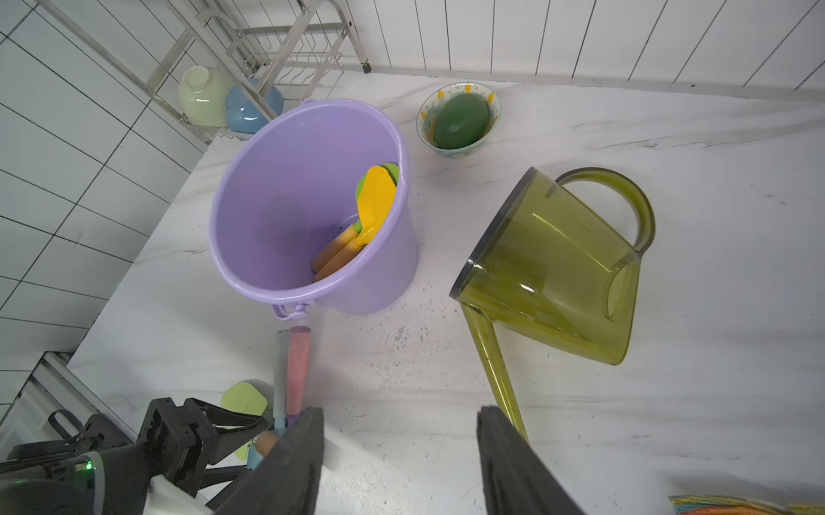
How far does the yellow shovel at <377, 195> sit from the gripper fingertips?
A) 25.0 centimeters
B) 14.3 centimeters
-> A) 25.0 centimeters
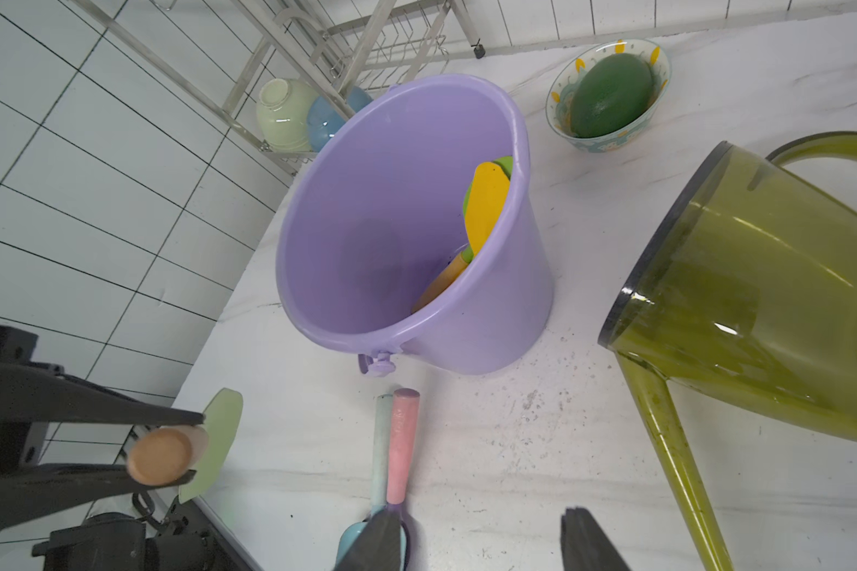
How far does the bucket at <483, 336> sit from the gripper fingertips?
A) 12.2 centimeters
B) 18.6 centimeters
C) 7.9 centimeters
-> B) 18.6 centimeters
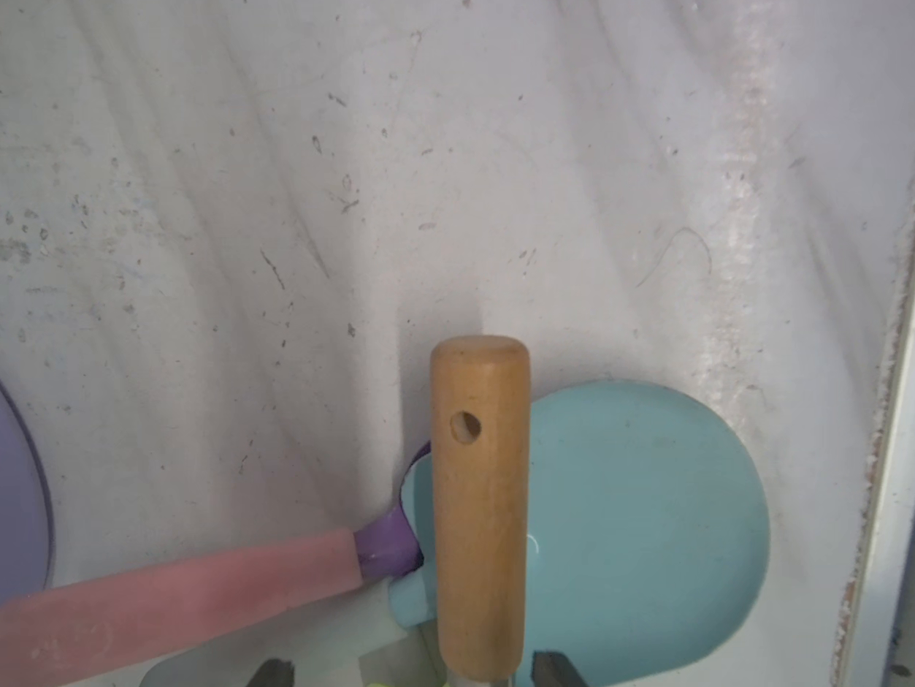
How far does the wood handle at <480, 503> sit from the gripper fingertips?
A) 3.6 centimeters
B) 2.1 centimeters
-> A) 3.6 centimeters
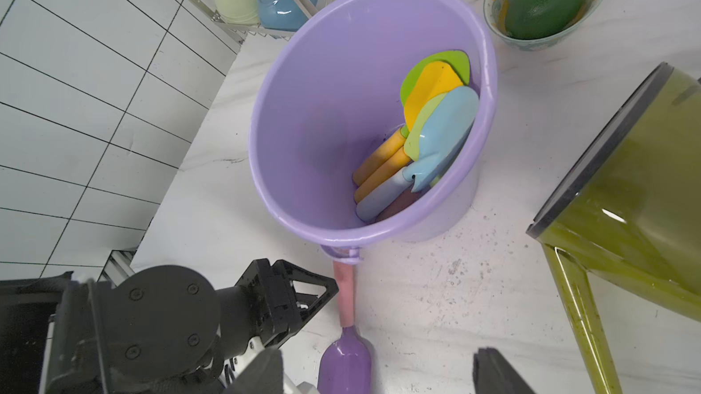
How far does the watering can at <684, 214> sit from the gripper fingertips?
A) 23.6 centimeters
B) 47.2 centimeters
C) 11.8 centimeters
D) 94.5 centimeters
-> A) 23.6 centimeters
